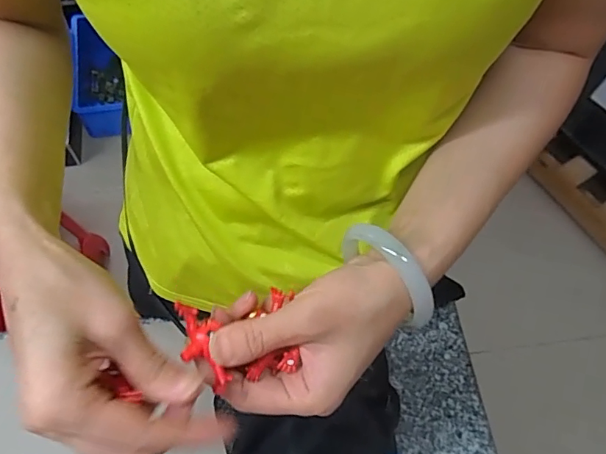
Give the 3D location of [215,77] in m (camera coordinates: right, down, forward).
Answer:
(-0.043, -0.073, 0.237)

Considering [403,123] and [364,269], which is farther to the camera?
[403,123]

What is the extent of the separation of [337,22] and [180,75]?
79 millimetres

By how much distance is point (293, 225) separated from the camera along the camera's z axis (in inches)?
13.30

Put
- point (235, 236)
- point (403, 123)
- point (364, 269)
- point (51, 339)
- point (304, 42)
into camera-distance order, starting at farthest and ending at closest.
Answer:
point (235, 236), point (403, 123), point (364, 269), point (304, 42), point (51, 339)

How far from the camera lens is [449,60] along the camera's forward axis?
25.2 centimetres

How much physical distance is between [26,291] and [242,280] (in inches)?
7.27

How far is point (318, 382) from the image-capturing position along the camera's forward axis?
0.249m

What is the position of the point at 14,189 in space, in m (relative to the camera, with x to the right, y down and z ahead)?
(-0.148, -0.019, 0.241)

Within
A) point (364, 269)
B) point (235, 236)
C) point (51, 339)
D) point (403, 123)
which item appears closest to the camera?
point (51, 339)

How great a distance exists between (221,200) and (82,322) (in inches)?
6.44

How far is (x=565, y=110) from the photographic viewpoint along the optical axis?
0.347 meters

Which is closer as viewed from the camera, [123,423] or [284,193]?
[123,423]

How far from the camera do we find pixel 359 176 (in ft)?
1.126

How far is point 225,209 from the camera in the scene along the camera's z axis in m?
0.359

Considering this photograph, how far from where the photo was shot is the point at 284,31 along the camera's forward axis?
0.732 feet

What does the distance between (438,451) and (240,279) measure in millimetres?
347

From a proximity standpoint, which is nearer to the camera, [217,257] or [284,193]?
[284,193]

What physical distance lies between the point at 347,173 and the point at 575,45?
0.168m

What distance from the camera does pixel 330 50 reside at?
0.764 ft

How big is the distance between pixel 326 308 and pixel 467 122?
6.63 inches

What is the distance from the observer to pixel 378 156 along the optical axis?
33.6cm

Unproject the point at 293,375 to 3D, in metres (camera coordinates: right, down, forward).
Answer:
(-0.005, 0.078, 0.258)
